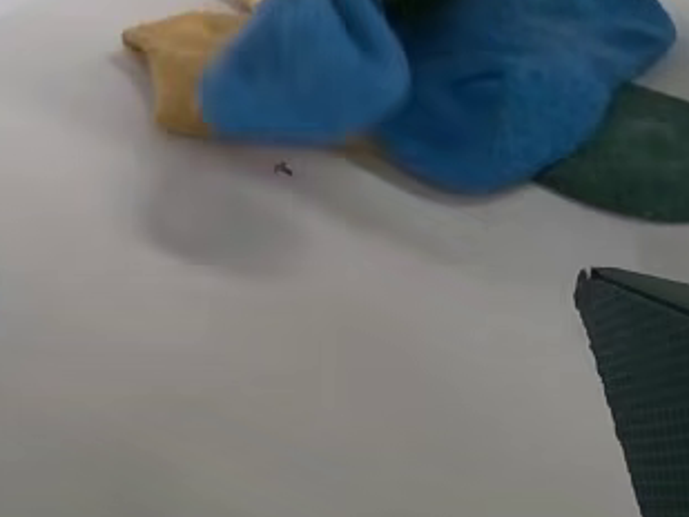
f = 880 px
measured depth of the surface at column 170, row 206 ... 26.2 cm
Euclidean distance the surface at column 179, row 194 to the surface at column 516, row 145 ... 10.5 cm
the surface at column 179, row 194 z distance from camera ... 26.6 cm
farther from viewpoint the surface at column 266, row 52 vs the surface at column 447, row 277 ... The surface at column 266, row 52
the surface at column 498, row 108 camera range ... 28.6 cm
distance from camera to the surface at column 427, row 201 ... 27.1 cm
